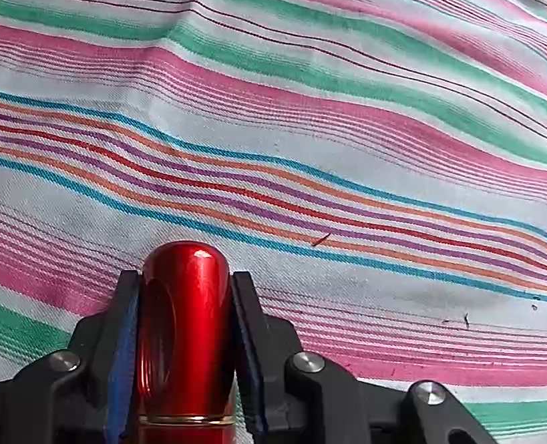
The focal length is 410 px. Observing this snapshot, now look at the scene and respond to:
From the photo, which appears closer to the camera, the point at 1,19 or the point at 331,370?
the point at 331,370

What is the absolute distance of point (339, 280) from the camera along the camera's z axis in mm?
139

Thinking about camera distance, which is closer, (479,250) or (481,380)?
(481,380)

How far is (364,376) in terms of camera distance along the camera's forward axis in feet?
0.417

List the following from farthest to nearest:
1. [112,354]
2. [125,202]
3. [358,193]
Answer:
[358,193]
[125,202]
[112,354]

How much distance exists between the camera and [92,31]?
15.7 centimetres

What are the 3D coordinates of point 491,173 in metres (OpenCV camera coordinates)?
(0.107, -0.020, 0.179)

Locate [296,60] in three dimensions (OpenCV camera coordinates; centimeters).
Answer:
(1.3, -7.2, 17.7)

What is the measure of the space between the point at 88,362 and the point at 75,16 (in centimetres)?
16.1

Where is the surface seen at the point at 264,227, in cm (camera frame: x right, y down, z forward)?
(-0.3, 0.2, 14.0)

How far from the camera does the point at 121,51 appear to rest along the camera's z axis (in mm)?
156

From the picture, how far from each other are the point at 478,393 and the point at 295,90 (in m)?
0.144

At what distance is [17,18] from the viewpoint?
0.150 m

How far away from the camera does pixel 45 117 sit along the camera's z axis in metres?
0.134

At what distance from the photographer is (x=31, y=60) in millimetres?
143

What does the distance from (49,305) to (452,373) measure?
0.457 ft

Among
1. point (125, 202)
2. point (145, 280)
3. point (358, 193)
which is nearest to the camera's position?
point (145, 280)

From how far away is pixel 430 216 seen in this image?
0.523 ft

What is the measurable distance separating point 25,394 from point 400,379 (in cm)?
11.3

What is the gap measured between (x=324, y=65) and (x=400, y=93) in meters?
0.040

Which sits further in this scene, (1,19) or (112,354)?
(1,19)

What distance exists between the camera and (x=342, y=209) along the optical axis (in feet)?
0.494

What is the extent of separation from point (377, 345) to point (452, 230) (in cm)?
5.9
